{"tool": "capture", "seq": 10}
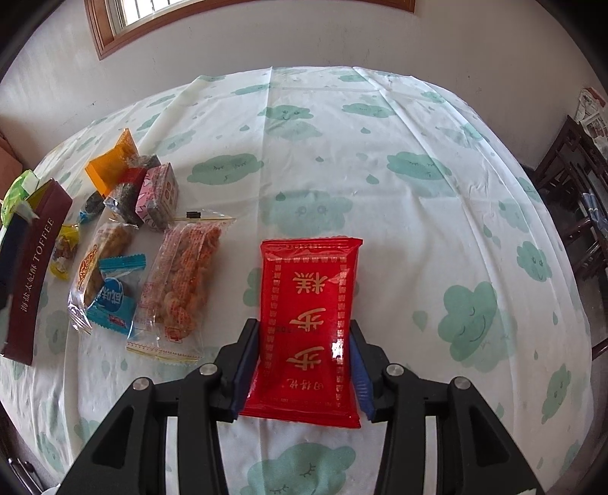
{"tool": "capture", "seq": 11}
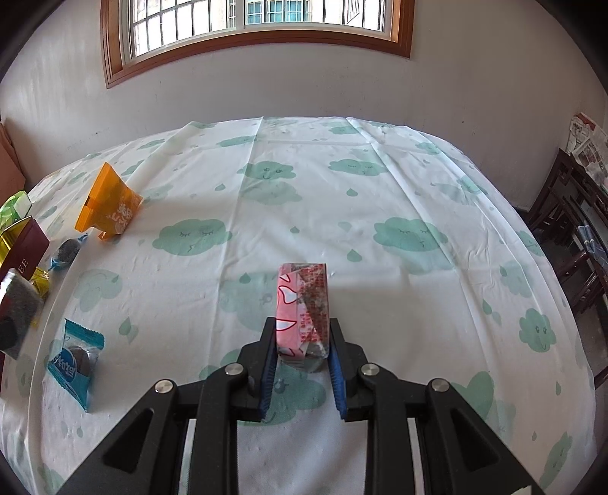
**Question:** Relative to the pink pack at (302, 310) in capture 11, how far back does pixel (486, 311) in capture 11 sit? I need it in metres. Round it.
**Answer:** 0.03

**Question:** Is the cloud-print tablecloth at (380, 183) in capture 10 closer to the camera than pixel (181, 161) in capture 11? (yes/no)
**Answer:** Yes

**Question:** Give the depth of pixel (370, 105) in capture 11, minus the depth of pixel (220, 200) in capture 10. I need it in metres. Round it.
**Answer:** 0.70

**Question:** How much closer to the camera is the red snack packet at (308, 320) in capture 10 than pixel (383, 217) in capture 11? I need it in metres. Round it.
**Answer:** 0.09

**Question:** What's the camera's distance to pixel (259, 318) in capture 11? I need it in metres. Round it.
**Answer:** 0.13

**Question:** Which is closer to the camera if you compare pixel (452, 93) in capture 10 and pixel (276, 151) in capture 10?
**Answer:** pixel (276, 151) in capture 10

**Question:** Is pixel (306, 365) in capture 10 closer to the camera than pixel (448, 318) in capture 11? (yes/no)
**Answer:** Yes

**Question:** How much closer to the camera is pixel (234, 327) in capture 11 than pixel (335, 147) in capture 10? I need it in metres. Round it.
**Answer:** 0.07

